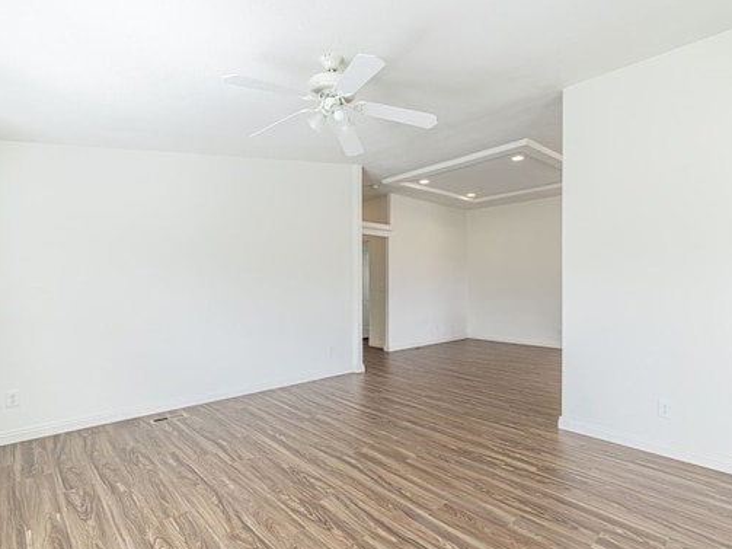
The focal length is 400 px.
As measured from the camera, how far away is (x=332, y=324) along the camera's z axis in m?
5.23

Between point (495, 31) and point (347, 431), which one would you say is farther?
point (347, 431)

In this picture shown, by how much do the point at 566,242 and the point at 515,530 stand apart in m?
2.16

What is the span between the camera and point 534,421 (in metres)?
3.36

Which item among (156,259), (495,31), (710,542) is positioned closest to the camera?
(710,542)

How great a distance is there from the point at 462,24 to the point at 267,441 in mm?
3166

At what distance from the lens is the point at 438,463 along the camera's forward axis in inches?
105

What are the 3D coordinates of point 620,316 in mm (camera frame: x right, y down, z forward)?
(1891, 314, 2811)

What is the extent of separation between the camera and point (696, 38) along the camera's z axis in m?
2.39

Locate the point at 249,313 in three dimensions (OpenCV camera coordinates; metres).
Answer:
(-1.32, 0.46, 4.64)

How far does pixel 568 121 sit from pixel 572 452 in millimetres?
2517

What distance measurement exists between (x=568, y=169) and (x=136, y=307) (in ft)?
13.6

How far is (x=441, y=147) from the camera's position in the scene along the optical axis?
14.8 ft

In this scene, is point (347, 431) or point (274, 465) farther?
point (347, 431)

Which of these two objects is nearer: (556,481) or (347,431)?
(556,481)

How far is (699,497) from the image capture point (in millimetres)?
2100

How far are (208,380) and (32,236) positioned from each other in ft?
6.62

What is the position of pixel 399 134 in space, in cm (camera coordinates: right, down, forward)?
(35, -140, 401)

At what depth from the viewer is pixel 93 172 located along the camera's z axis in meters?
3.85

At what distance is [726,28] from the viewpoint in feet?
7.52

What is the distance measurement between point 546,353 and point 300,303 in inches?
166

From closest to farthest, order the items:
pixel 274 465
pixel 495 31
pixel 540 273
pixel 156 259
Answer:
pixel 495 31
pixel 274 465
pixel 156 259
pixel 540 273

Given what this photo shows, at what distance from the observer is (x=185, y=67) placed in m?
2.60
